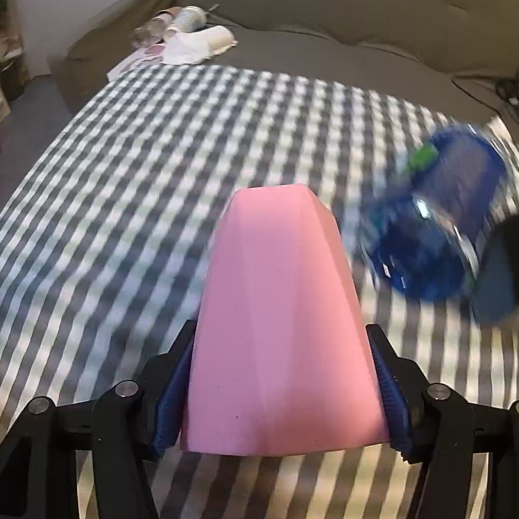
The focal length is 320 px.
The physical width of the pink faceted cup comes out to 5.1 centimetres.
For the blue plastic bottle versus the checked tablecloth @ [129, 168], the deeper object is the checked tablecloth.
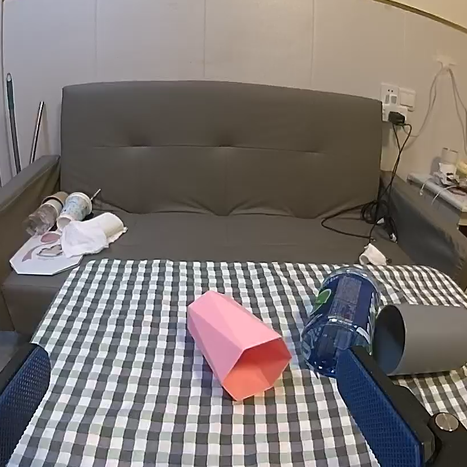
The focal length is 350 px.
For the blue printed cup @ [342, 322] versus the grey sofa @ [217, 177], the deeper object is the grey sofa.
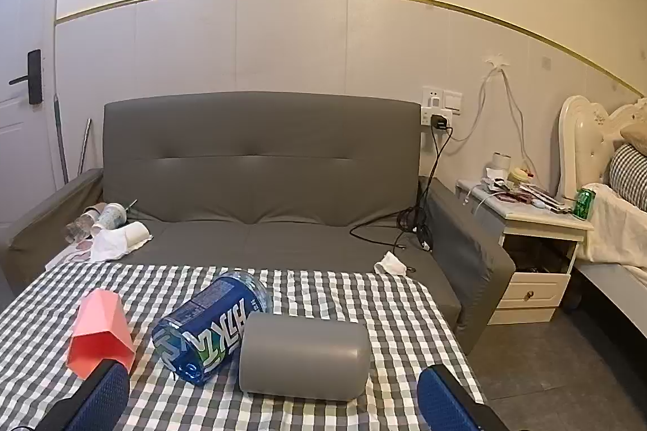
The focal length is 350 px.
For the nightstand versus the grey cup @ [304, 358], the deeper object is the nightstand.
